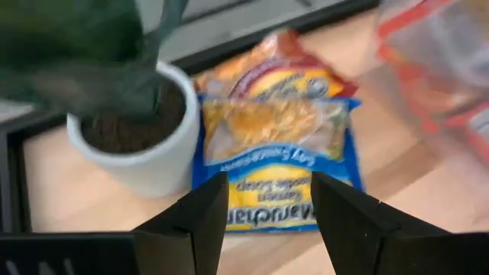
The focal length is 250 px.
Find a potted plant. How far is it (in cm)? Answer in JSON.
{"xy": [80, 69], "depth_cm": 10.7}
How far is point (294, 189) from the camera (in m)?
0.203
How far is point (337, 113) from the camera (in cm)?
21.9
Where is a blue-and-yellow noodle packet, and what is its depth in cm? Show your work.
Location: (272, 140)
Edge pixels: (193, 163), (357, 166)
Size in pixels = sqrt((357 - 193)^2 + (166 - 163)^2) = 164 px
Physical size ≈ 14.5 cm
Depth = focal length * physical size / size in pixels = 250 * 14.5 / 164 = 22.1 cm
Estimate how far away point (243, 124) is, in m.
0.219
